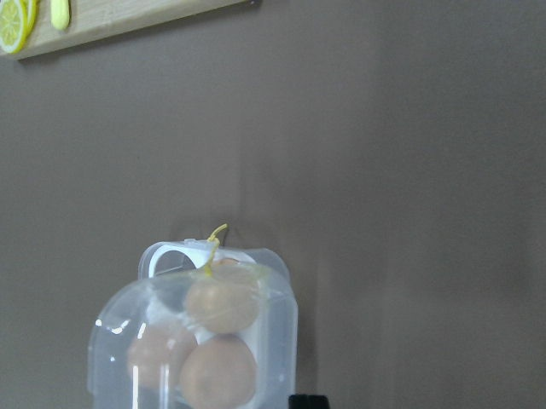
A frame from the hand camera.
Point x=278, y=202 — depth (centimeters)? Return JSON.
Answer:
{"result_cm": 26}
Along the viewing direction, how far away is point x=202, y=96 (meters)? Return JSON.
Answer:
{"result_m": 0.29}
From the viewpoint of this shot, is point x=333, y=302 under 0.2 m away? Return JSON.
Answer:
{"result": false}
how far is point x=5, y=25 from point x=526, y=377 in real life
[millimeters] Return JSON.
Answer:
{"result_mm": 520}
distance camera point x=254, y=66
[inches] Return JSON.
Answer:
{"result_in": 11}
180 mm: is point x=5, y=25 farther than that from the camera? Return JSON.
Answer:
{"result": true}
